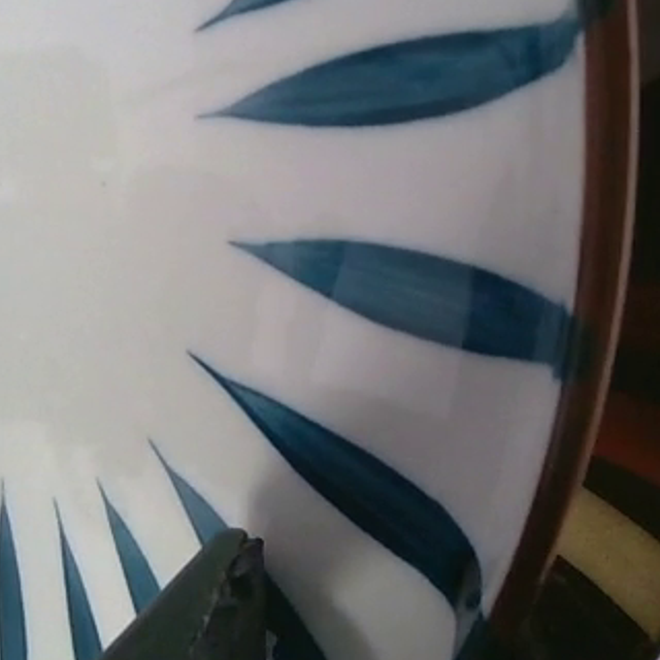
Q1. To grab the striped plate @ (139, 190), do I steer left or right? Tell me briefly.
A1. From what I can see, left.

